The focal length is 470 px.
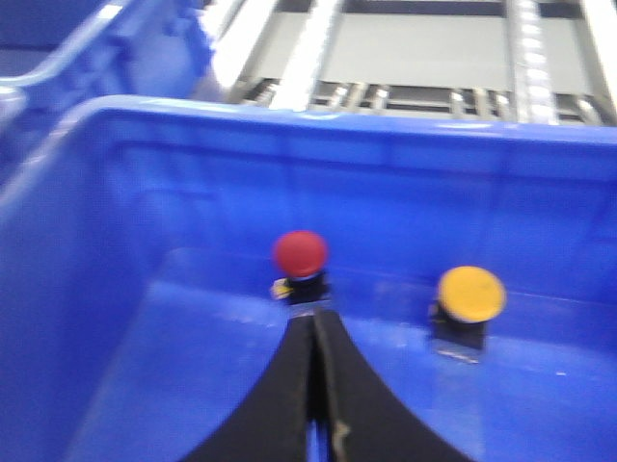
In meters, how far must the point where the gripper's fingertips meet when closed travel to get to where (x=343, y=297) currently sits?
0.244

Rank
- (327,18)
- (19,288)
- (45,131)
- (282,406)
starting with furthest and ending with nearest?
(327,18), (45,131), (19,288), (282,406)

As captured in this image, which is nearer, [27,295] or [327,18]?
[27,295]

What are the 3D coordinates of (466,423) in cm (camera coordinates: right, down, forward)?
(9.6, 12.7, 29.8)

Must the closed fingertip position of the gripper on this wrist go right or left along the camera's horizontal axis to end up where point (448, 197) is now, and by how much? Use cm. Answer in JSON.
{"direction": "right", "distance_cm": 8.2}

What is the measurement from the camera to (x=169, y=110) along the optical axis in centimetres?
29.0

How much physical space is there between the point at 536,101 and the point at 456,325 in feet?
1.081

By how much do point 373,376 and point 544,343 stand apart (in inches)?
11.28

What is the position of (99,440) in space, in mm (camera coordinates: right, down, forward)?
(-140, 144, 313)

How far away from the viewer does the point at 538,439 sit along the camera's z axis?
289 millimetres

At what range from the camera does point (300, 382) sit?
0.083 m

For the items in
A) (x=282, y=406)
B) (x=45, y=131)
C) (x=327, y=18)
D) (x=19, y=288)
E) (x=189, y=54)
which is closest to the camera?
(x=282, y=406)

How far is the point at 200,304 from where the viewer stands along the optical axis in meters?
0.370

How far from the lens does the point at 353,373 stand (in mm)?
85

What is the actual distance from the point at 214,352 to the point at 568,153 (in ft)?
0.858

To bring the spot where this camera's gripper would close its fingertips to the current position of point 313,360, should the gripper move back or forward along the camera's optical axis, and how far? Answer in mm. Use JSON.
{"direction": "back", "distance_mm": 25}

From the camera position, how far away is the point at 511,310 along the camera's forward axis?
33.9 centimetres

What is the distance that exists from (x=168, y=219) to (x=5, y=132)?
12.2 cm

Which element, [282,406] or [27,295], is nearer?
[282,406]

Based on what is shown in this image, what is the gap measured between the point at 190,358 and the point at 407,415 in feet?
0.980

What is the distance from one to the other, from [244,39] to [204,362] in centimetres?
44.4

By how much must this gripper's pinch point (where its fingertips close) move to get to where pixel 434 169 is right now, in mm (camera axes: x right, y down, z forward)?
(70, -62, 157)

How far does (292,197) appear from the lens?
321 millimetres

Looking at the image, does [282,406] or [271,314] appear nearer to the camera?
[282,406]

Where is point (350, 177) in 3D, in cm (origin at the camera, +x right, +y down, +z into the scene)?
(2.4, -2.7, 29.4)

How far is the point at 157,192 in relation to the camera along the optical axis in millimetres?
351

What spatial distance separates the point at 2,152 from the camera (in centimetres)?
29.9
